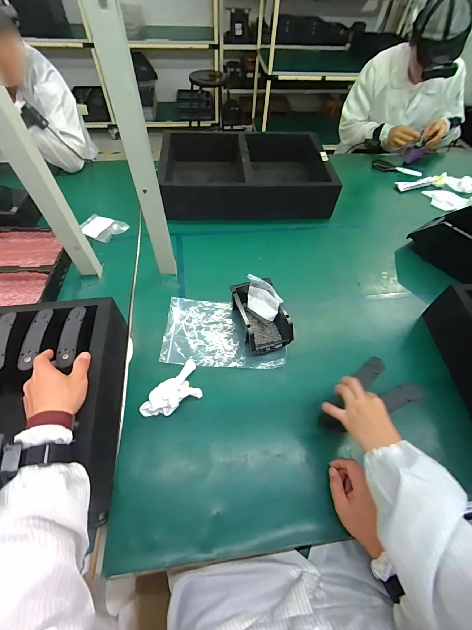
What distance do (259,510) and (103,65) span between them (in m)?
0.716

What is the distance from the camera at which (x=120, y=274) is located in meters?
0.759

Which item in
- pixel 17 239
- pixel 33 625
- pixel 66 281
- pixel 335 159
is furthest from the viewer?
pixel 335 159

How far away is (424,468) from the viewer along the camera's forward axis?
1.025 feet

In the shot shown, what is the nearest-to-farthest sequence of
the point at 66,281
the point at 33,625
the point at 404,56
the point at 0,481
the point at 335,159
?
1. the point at 33,625
2. the point at 0,481
3. the point at 66,281
4. the point at 404,56
5. the point at 335,159

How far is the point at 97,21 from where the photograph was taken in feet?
1.164

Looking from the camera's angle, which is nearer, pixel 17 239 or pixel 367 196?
pixel 17 239

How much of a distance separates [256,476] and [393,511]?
238 millimetres

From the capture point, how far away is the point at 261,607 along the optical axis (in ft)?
1.365

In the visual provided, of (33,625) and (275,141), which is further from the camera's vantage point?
(275,141)

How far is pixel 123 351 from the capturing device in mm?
613

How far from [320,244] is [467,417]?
23.57 inches

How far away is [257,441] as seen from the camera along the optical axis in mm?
530

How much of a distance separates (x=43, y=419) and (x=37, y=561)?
6.07 inches

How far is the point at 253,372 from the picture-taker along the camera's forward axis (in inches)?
23.74

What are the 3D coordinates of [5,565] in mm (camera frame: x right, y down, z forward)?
(-223, 242, 266)

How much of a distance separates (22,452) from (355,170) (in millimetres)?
1689

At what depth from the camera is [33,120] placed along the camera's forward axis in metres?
0.896

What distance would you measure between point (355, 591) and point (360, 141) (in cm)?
172.9

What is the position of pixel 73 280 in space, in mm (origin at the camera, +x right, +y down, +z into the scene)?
(-435, -93, 735)

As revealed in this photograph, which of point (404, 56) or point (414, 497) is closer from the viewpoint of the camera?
point (414, 497)

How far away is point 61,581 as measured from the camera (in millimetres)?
282

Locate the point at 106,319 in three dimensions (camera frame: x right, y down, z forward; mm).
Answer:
(-248, 8, 528)
